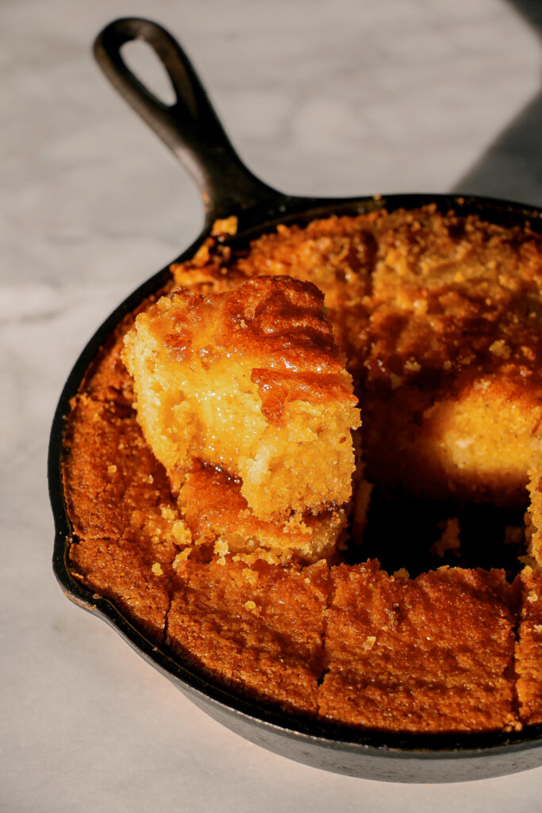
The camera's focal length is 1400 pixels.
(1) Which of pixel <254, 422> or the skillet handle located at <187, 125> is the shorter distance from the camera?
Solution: pixel <254, 422>
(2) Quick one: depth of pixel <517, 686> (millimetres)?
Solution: 354 mm
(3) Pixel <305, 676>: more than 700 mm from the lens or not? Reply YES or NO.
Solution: NO
